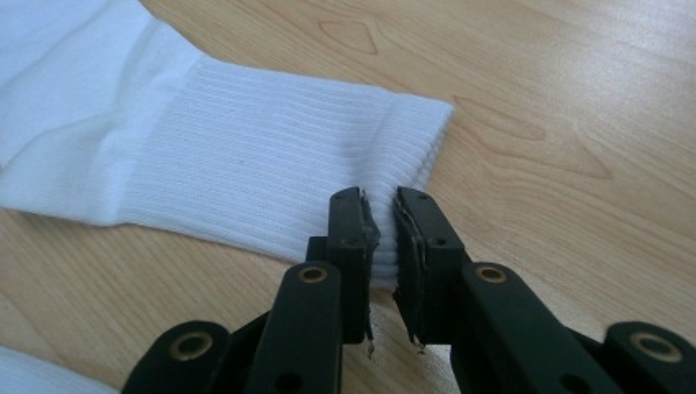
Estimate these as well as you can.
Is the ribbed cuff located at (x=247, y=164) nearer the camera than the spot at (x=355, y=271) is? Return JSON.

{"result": false}

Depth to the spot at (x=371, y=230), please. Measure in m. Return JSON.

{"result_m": 0.089}

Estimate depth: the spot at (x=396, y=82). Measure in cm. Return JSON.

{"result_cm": 14.4}

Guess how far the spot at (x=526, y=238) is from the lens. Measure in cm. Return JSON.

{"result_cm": 11.6}

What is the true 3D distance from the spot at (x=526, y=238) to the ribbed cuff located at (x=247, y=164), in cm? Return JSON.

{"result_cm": 9.8}

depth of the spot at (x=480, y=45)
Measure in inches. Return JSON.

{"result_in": 6.0}

